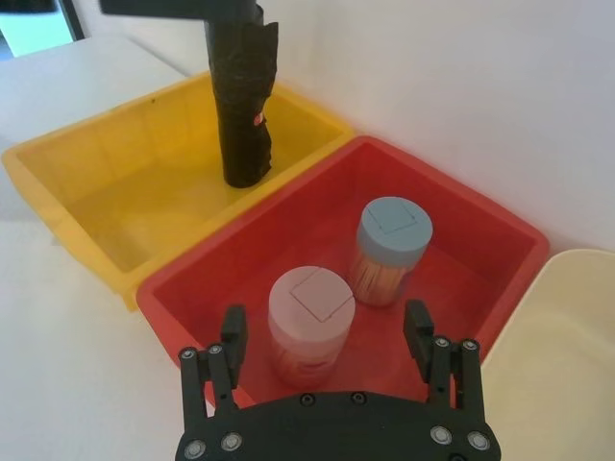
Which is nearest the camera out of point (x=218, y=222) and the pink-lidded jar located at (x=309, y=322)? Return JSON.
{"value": "pink-lidded jar located at (x=309, y=322)"}

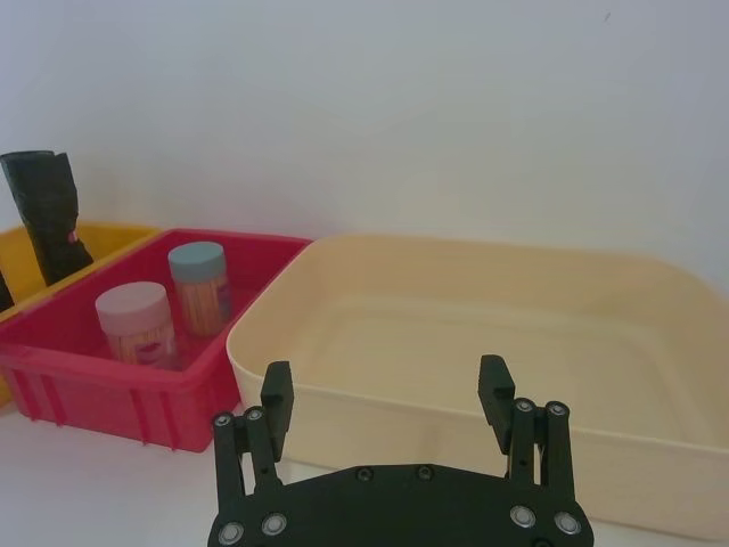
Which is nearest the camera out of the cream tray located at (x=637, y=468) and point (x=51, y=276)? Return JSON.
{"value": "cream tray located at (x=637, y=468)"}

